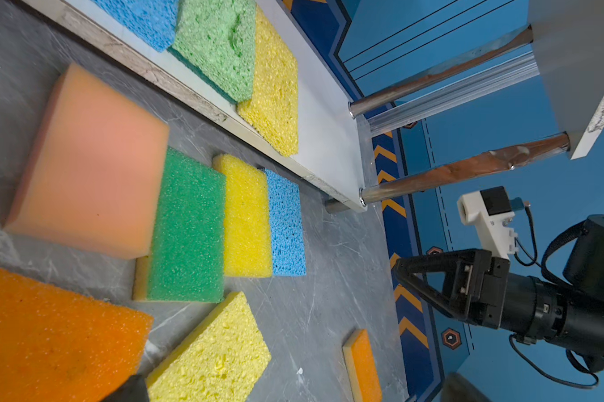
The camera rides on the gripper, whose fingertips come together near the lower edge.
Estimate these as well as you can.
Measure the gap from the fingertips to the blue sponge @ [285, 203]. Roughly 11.9in
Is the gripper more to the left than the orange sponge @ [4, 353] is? No
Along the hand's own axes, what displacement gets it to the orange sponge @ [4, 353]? 5.4in left, 1.2in down, 1.6in forward
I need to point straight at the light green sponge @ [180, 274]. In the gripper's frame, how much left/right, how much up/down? 3.4in left, 2.0in down
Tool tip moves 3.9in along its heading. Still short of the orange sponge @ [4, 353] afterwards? No
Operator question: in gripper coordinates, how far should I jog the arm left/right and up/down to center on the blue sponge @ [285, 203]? 0.4in left, 2.7in down
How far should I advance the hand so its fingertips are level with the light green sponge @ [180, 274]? Roughly 5.1in
